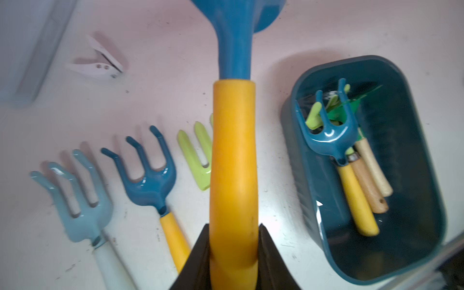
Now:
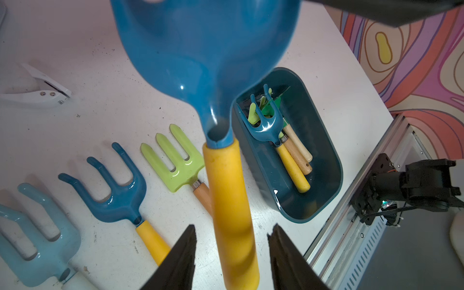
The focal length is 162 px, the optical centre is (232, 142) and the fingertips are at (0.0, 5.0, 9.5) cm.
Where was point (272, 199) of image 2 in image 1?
[317, 228]
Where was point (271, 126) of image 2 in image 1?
[338, 137]
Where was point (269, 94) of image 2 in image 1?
[344, 92]
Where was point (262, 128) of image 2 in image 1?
[323, 137]
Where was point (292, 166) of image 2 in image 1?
[357, 197]
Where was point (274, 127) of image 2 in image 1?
[341, 139]
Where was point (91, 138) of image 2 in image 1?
[135, 116]
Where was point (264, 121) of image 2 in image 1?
[328, 128]
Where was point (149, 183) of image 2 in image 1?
[180, 173]
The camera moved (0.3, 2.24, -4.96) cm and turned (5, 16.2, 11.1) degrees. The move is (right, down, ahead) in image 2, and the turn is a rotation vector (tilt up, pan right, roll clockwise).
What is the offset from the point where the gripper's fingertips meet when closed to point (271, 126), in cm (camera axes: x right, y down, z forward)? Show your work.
Match in image 1: (338, 137)
Lens distortion: small
Corrected for the turn = (338, 137) rotated by (-5, -16.2, -11.1) degrees = (280, 137)
Parallax in y = 137 − 126 = 11 px
Pixels from centre = 137 − 142 = -5 px
Depth = (focal length × move down − pixels from centre × move ahead) / parallax = (162 × 2.24 − (-5) × (-4.96)) / 11 = (362.88 − 24.8) / 11 = 338.08 / 11 = 30.7 cm
Right of the camera ≈ 7.5 cm
Down from the camera ≈ -2.9 cm
Offset = (right, down, depth) − fingertips = (7.5, -2.9, 30.7) − (0.0, 5.0, 9.5) = (7.5, -7.9, 21.2) cm
Between the fingers? no
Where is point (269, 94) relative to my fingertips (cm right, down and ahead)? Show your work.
Match in image 1: (344, 92)
Lens distortion: small
Corrected for the turn = (344, 92) rotated by (-5, -16.2, -11.1) degrees = (276, 99)
Parallax in x = 276 − 269 = 7 px, too small to triangulate
Depth ≈ 31.3 cm
Right of the camera ≈ 7.1 cm
Down from the camera ≈ -8.7 cm
Offset = (right, down, depth) − fingertips = (7.1, -8.7, 31.3) − (0.0, 5.0, 9.5) = (7.1, -13.7, 21.8) cm
Between the fingers? no
